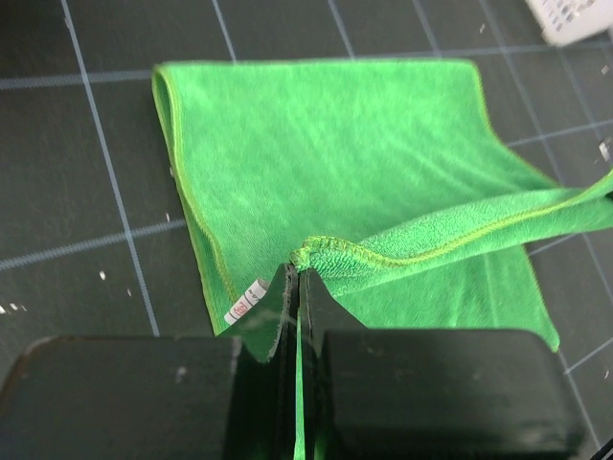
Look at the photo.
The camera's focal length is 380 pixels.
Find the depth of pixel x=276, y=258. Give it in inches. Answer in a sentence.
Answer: It's roughly 9.9 inches from the lens.
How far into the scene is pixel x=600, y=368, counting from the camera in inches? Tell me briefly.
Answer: 13.9 inches, roughly.
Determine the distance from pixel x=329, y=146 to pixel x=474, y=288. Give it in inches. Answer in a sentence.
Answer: I'd say 6.8 inches.
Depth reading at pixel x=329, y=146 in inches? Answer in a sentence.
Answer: I'd estimate 11.7 inches.
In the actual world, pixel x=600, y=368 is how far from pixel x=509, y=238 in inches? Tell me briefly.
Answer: approx 9.4 inches
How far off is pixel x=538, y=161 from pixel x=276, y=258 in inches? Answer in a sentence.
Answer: It comes to 12.5 inches.
